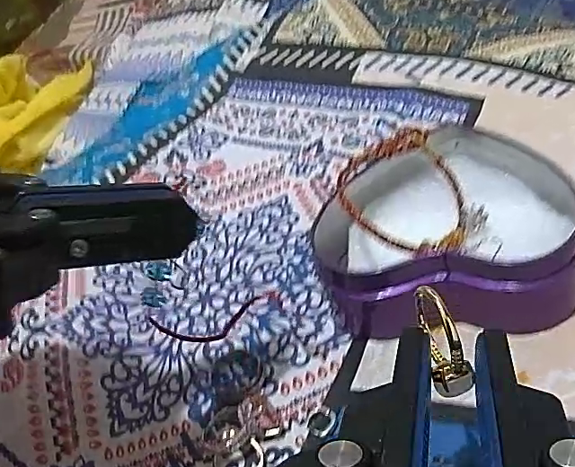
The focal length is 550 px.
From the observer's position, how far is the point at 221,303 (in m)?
0.24

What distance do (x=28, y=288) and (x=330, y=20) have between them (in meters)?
0.32

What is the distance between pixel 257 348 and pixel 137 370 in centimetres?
5.4

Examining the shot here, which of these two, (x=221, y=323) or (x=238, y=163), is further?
(x=238, y=163)

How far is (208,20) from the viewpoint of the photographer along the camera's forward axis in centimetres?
61.5

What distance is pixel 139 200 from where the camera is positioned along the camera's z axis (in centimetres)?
15.4

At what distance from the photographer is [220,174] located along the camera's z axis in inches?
12.50

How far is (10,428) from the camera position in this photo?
200 mm

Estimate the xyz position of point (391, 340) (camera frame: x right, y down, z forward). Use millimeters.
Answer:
(37, 40, 200)

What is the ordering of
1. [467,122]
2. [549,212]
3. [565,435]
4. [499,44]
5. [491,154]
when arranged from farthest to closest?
[499,44] → [467,122] → [491,154] → [549,212] → [565,435]

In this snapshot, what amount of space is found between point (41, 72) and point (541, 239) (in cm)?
109.3

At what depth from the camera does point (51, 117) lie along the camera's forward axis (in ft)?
2.00

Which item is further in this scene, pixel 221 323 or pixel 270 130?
pixel 270 130

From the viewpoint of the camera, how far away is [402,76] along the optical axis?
12.80 inches

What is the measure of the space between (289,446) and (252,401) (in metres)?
0.03

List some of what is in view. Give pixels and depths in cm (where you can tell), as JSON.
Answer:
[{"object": "thin dark red cord", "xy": [199, 339]}, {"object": "gold-and-red bracelet", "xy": [389, 192]}, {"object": "purple heart-shaped tin", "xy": [506, 295], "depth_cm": 17.1}, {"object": "gold ring", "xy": [445, 345]}]

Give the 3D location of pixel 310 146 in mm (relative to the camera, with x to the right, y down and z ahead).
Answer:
(12, -49, 312)

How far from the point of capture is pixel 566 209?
0.18m
